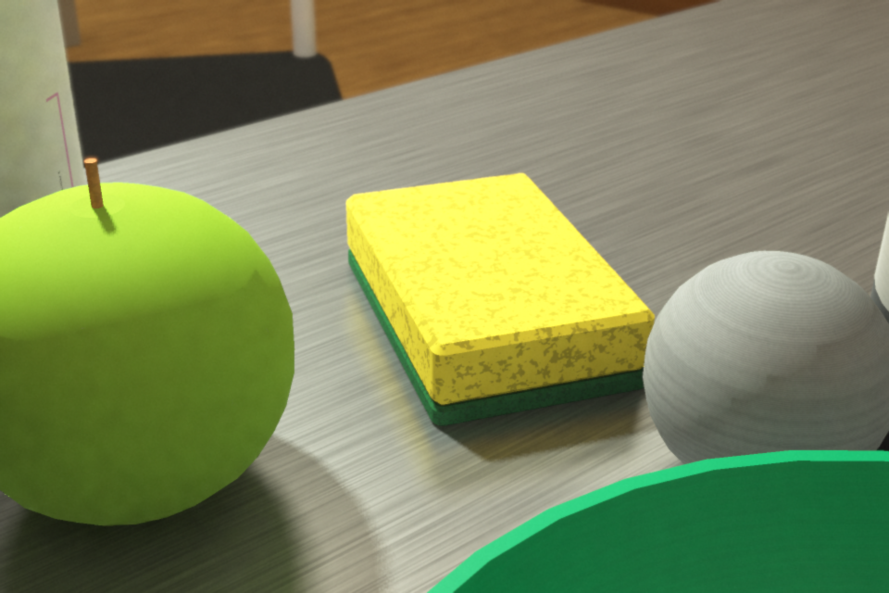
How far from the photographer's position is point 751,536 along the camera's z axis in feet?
0.681

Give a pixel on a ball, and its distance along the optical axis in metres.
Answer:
(768, 360), 0.244 metres

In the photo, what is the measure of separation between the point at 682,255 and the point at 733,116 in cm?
12.9

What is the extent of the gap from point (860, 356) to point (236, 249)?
0.133 m

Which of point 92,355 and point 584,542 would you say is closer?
point 584,542

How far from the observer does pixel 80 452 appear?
22.9cm

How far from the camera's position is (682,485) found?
203 millimetres

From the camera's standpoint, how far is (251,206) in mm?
409

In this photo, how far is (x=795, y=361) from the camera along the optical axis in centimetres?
24.3

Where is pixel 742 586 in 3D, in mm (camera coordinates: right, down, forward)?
(52, 51, 207)

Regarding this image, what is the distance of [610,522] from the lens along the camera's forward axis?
7.81 inches

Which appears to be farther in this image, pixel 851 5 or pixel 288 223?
pixel 851 5

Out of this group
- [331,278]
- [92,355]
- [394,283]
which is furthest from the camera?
[331,278]

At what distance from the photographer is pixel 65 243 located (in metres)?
0.234

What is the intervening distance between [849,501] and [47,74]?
0.756 ft

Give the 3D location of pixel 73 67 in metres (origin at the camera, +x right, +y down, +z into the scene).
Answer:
(-0.443, -0.274, 1.407)

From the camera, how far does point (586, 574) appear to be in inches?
7.75

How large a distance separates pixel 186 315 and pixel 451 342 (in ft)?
0.256
